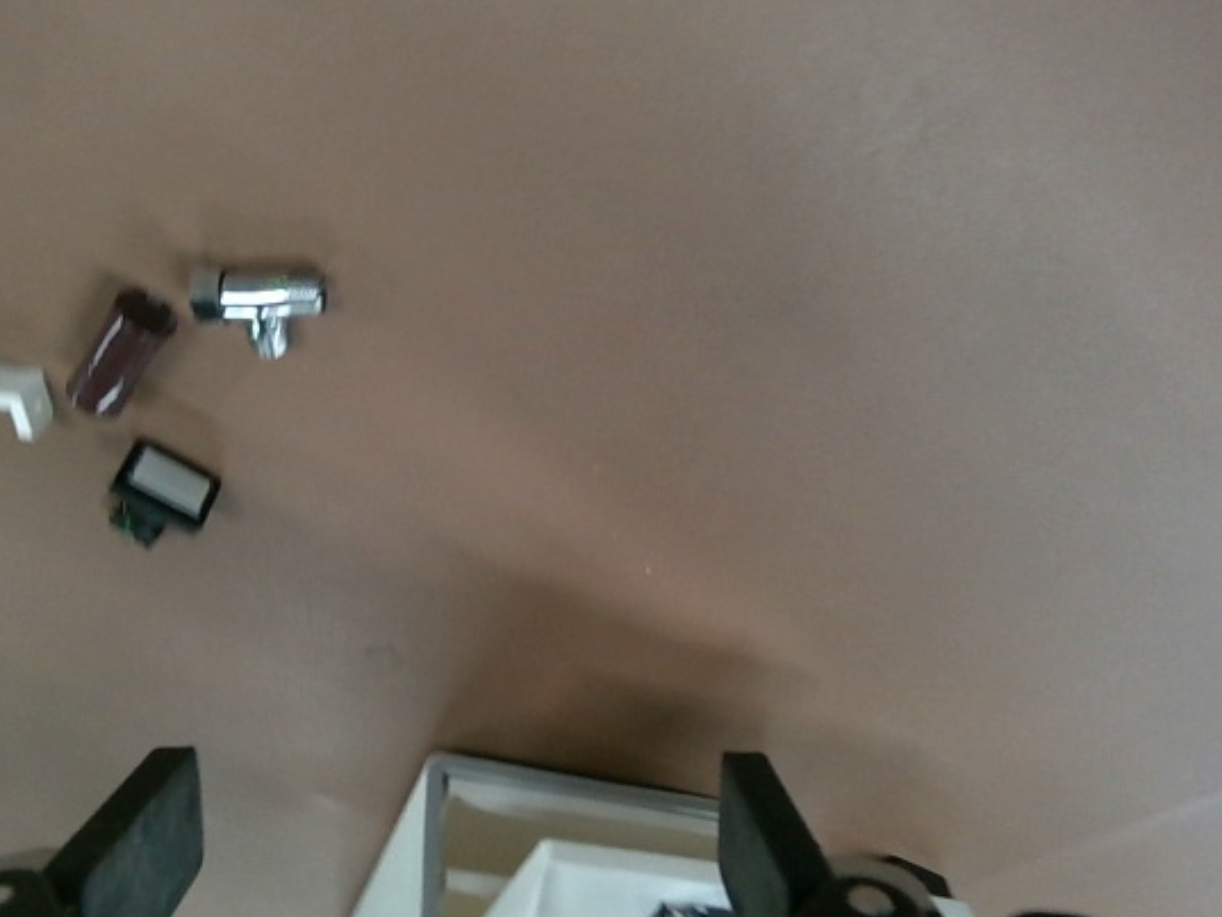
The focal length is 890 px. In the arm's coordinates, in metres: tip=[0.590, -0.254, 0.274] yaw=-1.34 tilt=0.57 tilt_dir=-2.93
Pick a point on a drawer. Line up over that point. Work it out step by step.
Drawer: at (574, 890)
Spot straight below the gripper: (491, 218)
Error right in the picture ≈ 0.036 m
Error up in the picture ≈ -0.296 m
Picture right, in the arm's axes = (cos(yaw), sin(yaw)) = (cos(-1.34), sin(-1.34)) = (0.229, -0.973)
Picture up, in the arm's axes = (-sin(yaw), cos(yaw)) = (0.973, 0.229)
Move = error right × picture right + error up × picture up = 0.036 × (0.229, -0.973) + (-0.296) × (0.973, 0.229) = (-0.280, -0.103) m
New position = tip + move = (0.590, -0.254) + (-0.280, -0.103) = (0.310, -0.357) m
Length of the move = √((-0.280)² + (-0.103)²) = 0.298 m
Lined up to begin with (within 0.02 m)? 0.298 ≥ 0.02, so no
